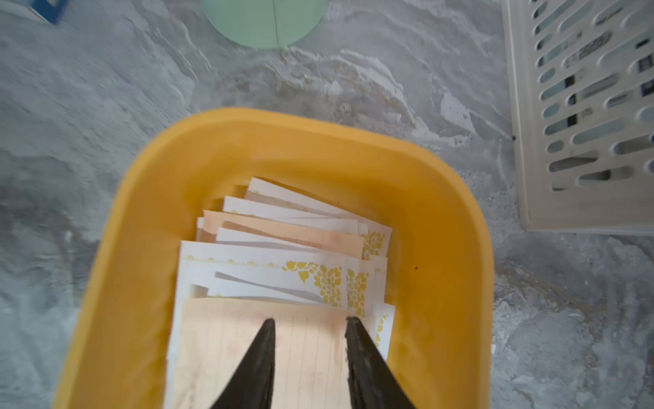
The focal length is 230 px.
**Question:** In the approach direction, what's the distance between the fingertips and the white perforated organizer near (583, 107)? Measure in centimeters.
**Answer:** About 8.8 cm.

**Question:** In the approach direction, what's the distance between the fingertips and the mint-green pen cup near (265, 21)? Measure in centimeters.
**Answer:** About 14.1 cm.

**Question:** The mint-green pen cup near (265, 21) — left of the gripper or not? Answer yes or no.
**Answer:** Yes.

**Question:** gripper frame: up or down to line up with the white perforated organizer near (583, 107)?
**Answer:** Up.

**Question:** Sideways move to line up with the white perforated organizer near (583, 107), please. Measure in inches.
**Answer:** 6.5 in right.

